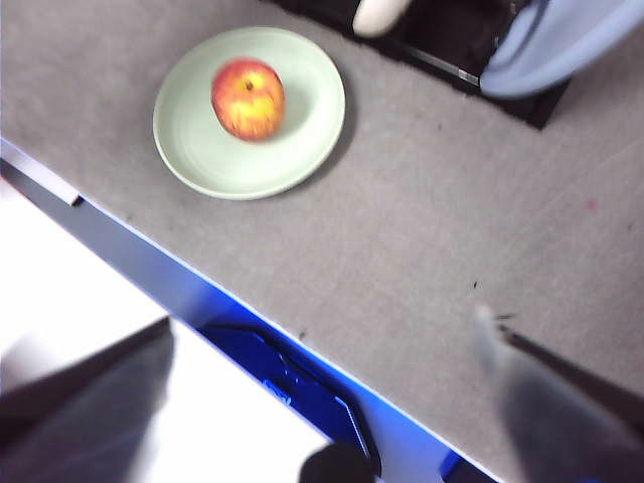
**Question:** Quick check: the plate wider than 0.09 metres? Write 1 for yes and 0 for no.
**Answer:** 1

